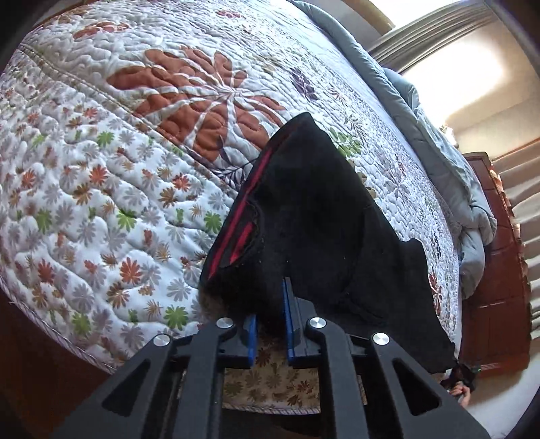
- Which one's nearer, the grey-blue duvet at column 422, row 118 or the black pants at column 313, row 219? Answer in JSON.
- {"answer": "black pants"}
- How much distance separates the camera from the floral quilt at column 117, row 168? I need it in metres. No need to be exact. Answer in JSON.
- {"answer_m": 0.10}
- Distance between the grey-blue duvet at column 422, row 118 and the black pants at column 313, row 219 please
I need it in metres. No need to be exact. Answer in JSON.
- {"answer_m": 1.07}
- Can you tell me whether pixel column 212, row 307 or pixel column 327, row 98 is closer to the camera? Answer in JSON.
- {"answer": "pixel column 212, row 307"}
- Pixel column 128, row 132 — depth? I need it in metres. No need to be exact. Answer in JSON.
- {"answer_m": 0.11}
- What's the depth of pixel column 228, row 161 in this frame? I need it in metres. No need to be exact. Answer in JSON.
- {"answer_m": 0.16}
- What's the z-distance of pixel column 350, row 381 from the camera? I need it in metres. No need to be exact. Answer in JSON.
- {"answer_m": 0.05}
